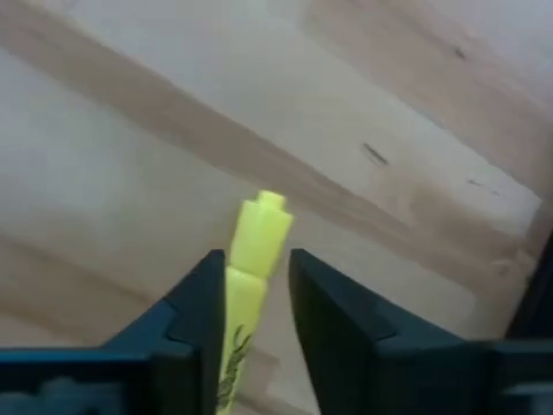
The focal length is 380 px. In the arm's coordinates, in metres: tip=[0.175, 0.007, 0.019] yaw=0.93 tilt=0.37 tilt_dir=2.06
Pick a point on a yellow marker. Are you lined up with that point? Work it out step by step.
Yellow marker: pixel (252, 249)
Going straight down, the gripper lands at: (244, 253)
Error right in the picture: about 0.003 m
Error up in the picture: about 0.001 m
Picture right, in the arm's axes = (cos(yaw), sin(yaw)) = (cos(0.93), sin(0.93)) = (0.598, 0.802)
Picture up, in the arm's axes = (-sin(yaw), cos(yaw)) = (-0.802, 0.598)
Move = error right * picture right + error up * picture up = 0.003 * (0.598, 0.802) + 0.001 * (-0.802, 0.598) = (0.001, 0.003) m
New position = tip + move = (0.175, 0.007) + (0.001, 0.003) = (0.176, 0.010) m
Distance to move = sqrt(0.001^2 + 0.003^2) = 0.003 m
Lined up (within 0.02 m)? 0.003 < 0.02, so yes
